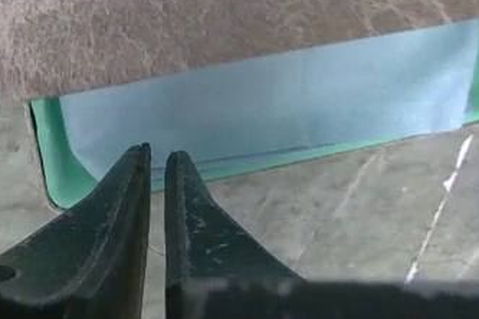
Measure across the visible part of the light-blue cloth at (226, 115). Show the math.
Actual size ≈ 12.3 cm
Endpoints: (70, 142), (474, 73)
Size in the image = √((474 − 70)² + (142 − 73)²) = 410 px
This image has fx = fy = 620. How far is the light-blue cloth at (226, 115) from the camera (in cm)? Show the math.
Depth = focal length × actual size ÷ size in the image = 620 × 12.3 ÷ 410 = 18.6 cm
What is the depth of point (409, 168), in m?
0.226
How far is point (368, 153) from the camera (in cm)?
21.8
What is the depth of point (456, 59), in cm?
18.6
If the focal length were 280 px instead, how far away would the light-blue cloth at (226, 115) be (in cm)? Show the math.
Depth = focal length × actual size ÷ size in the image = 280 × 12.3 ÷ 410 = 8.4 cm
